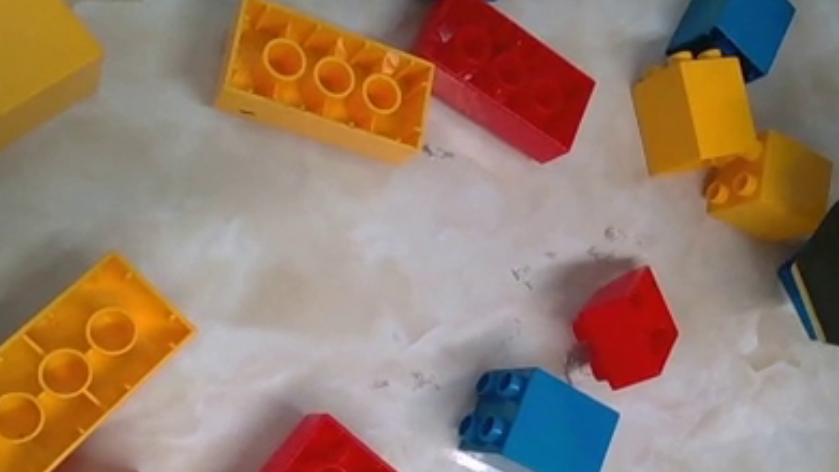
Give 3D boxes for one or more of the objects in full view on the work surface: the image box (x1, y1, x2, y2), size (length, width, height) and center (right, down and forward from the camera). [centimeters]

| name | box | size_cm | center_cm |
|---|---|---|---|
| red toy brick | [573, 266, 678, 390] | [4.2, 3.5, 3.4] | [7.5, 3.3, 30.9] |
| yellow toy brick | [633, 51, 760, 176] | [4.2, 3.3, 3.2] | [10.8, -4.8, 34.0] |

